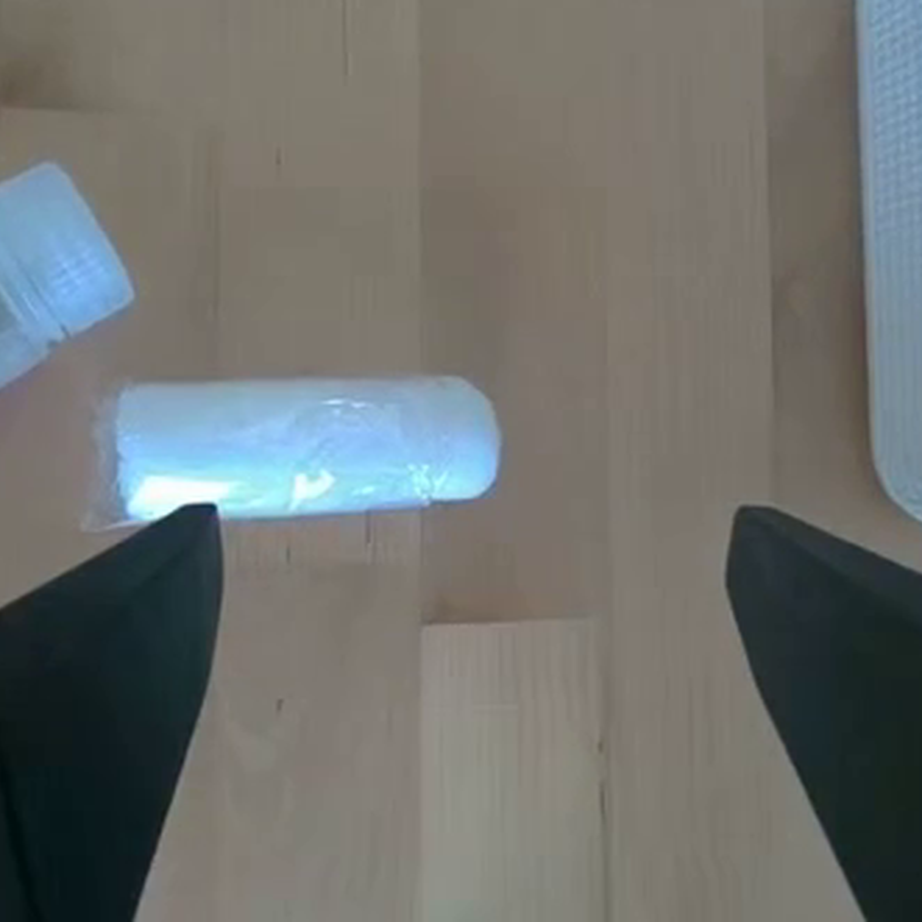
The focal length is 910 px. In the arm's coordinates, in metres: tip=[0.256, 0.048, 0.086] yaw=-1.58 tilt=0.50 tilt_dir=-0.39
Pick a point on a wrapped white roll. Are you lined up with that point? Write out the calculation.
Wrapped white roll: pixel (302, 444)
Going straight down, the gripper lands at: (344, 550)
Offset right in the picture ~ -0.011 m
Offset up in the picture ~ 0.022 m
Picture right, in the arm's axes = (cos(yaw), sin(yaw)) = (cos(-1.58), sin(-1.58)) = (-0.009, -1.000)
Picture up, in the arm's axes = (-sin(yaw), cos(yaw)) = (1.000, -0.009)
Move = offset right * picture right + offset up * picture up = -0.011 * (-0.009, -1.000) + 0.022 * (1.000, -0.009) = (0.022, 0.011) m
Goal = tip + move = (0.256, 0.048) + (0.022, 0.011) = (0.278, 0.059) m
Length of the move = sqrt(0.022**2 + 0.011**2) = 0.025 m
Lined up (within 0.02 m)? 0.025 >= 0.02, so no
